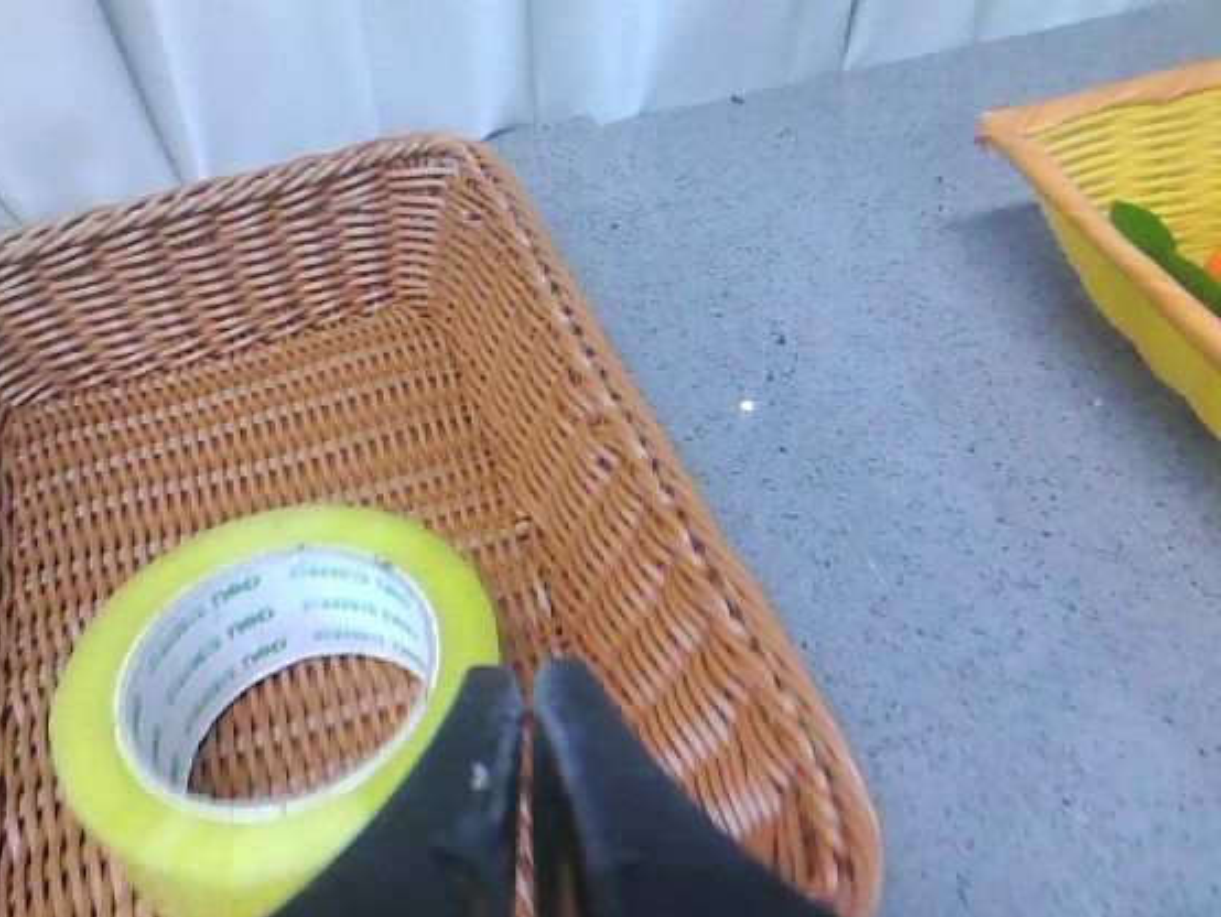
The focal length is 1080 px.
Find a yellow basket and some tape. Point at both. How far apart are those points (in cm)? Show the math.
Yellow basket: at (1140, 142), depth: about 41.2 cm
Tape: at (278, 589), depth: about 30.4 cm
Difference in the image plane: about 34.0 cm
Depth difference = 41.2 - 30.4 = 10.8 cm
Distance = sqrt(difference in the image plane^2 + depth difference^2) = sqrt(34.0^2 + 10.8^2) = 35.7 cm
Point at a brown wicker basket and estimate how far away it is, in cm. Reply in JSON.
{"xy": [355, 325], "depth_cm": 43.8}
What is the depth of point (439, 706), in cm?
25.5
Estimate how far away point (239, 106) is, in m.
0.510
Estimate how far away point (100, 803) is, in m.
0.247
